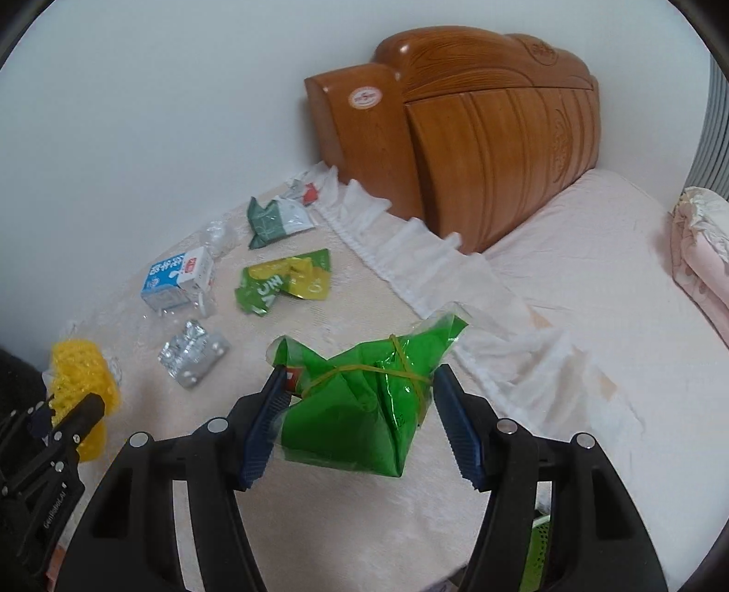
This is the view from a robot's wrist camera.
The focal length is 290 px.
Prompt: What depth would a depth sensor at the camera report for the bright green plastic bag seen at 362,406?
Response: approx. 90 millimeters

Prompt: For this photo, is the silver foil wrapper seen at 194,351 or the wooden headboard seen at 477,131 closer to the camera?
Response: the silver foil wrapper

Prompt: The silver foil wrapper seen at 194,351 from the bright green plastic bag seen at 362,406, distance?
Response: approx. 275 millimeters

